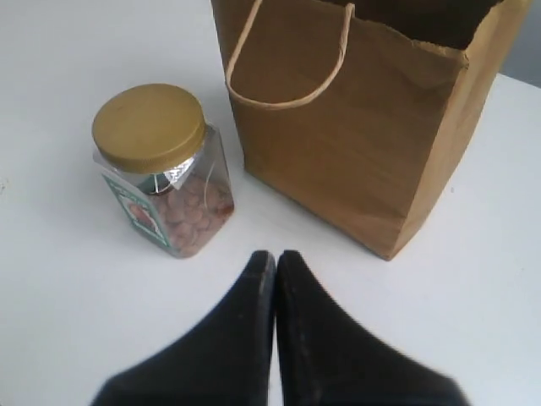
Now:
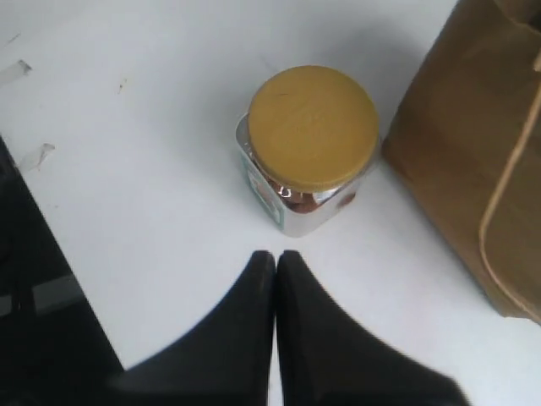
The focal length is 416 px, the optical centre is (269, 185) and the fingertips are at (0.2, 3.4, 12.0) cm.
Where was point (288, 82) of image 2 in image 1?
[122, 100]
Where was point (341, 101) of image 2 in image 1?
[168, 98]
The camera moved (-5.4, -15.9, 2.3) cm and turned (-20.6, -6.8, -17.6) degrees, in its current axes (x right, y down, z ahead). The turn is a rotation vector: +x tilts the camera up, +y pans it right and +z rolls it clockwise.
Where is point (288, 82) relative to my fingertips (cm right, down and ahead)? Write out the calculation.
Same point in image 1: (122, 100)
Lens distortion: small
With the camera's turn undone = (122, 100) rotated by (20.6, 6.8, 17.6) degrees = (217, -110)
Disparity in y = -110 - 82 = -192 px
Pixels from centre = -110 - 185 = -295 px
Depth = (focal length * move down - pixels from centre * move ahead) / disparity = (416 * (-15.9) - (-295) * 2.3) / (-192) = (-6614.4 - (-678.5)) / (-192) = -5935.9 / (-192) = 30.9 cm
Right of the camera = (x - centre x) * depth / focal length = (288 - 269) * 30.9 / 416 = 1.4 cm
Down from the camera = (y - centre y) * depth / focal length = (82 - 185) * 30.9 / 416 = -7.7 cm
From the fingertips = (right, down, depth) - fingertips = (1.4, -7.7, 30.9) - (0.2, 3.4, 12.0) = (1.2, -11.1, 18.9) cm
Between the fingers? no
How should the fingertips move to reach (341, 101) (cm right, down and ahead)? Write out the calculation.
Same point in image 1: (168, 98)
Lens distortion: small
With the camera's turn undone = (168, 98) rotated by (20.6, 6.8, 17.6) degrees = (267, -98)
Disparity in y = -98 - 101 = -199 px
Pixels from centre = -98 - 185 = -283 px
Depth = (focal length * move down - pixels from centre * move ahead) / disparity = (416 * (-15.9) - (-283) * 2.3) / (-199) = (-6614.4 - (-650.9)) / (-199) = -5963.5 / (-199) = 30.0 cm
Right of the camera = (x - centre x) * depth / focal length = (341 - 269) * 30.0 / 416 = 5.2 cm
Down from the camera = (y - centre y) * depth / focal length = (101 - 185) * 30.0 / 416 = -6.1 cm
From the fingertips = (right, down, depth) - fingertips = (5.2, -6.1, 30.0) - (0.2, 3.4, 12.0) = (5.0, -9.5, 18.0) cm
Between the fingers? no
